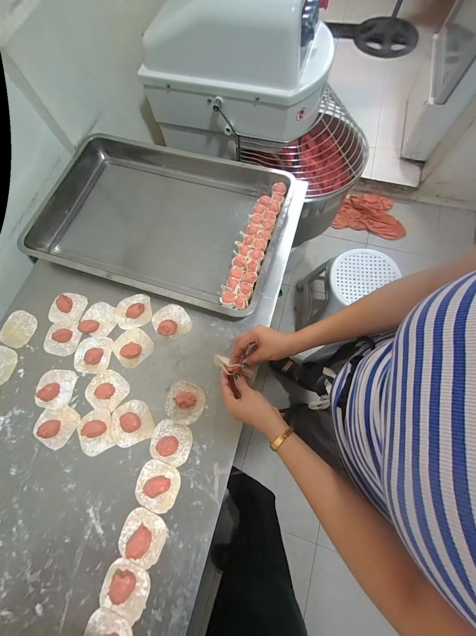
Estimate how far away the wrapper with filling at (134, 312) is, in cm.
52.2
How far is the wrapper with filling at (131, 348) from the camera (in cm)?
50.0
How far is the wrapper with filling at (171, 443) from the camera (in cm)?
44.0
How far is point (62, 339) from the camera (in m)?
0.502
